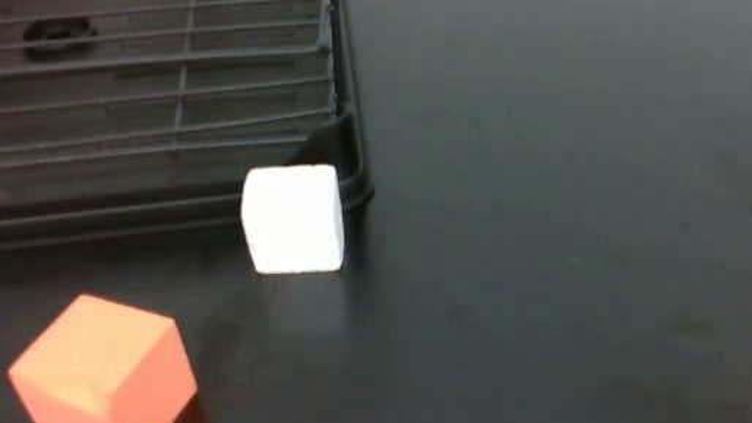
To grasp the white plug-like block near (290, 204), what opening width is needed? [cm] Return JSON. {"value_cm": 4.1}
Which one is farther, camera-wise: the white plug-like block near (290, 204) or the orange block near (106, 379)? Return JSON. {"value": "white plug-like block"}
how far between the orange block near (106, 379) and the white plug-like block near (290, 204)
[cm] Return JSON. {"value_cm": 10.6}
